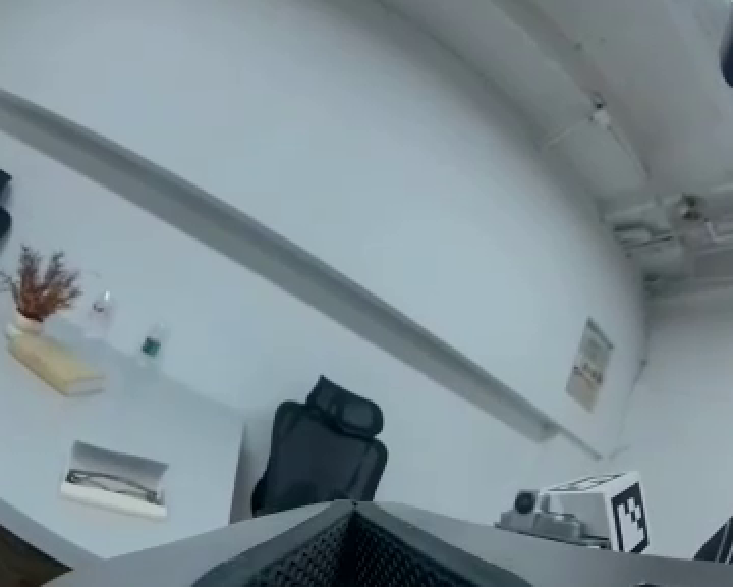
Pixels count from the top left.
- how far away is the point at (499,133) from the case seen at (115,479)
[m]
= 2.208
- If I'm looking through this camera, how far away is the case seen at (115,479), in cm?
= 32.4
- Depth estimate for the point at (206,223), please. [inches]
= 48.6
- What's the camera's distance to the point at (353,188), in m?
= 1.338
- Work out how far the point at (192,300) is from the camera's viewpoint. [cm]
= 116.5
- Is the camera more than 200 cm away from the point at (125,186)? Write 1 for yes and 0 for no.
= 0
